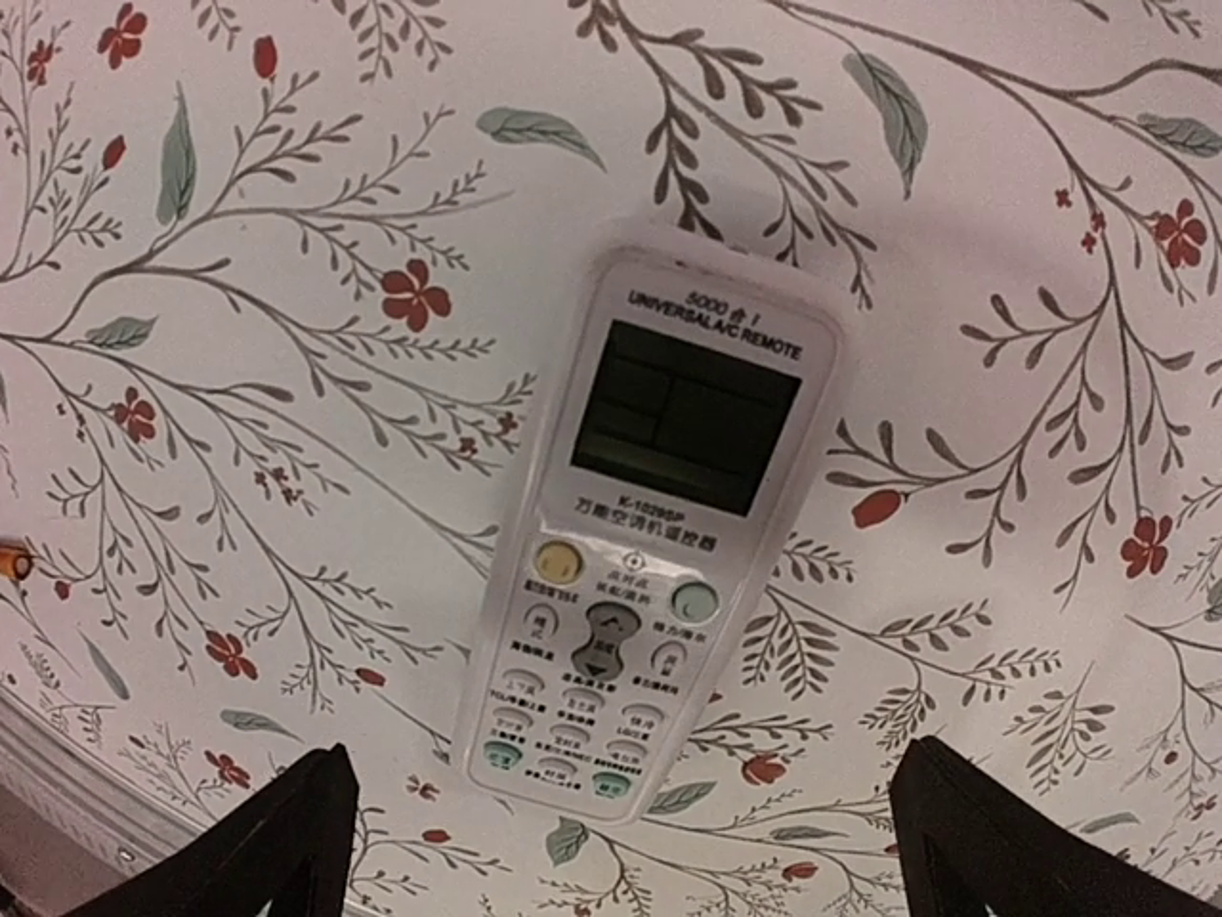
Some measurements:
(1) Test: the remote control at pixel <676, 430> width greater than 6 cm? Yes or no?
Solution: no
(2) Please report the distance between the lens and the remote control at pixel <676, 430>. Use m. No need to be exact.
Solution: 0.10
